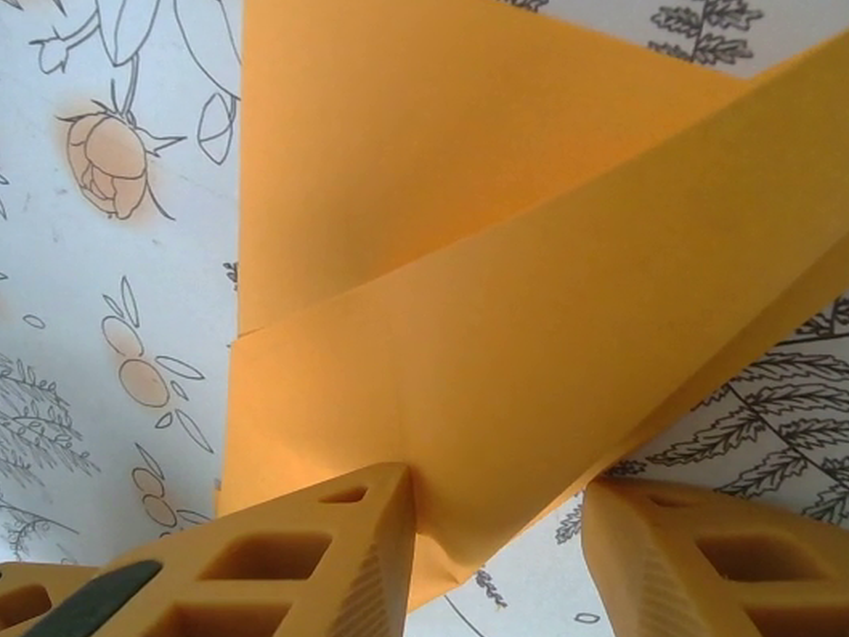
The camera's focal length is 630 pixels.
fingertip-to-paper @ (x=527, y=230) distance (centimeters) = 4.4
